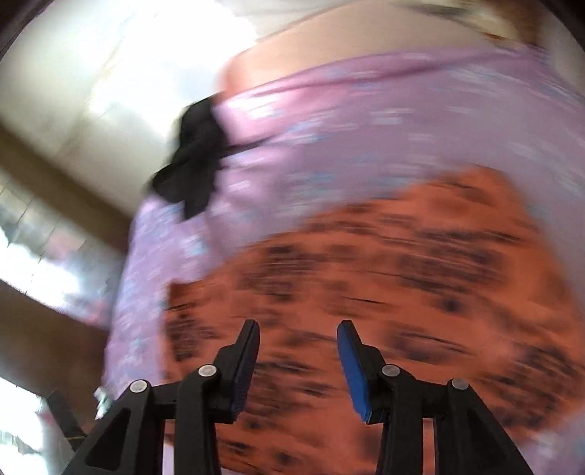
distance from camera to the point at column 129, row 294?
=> 52.9 cm
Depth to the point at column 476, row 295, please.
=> 13.7 cm
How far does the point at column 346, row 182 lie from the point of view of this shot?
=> 30.6 cm
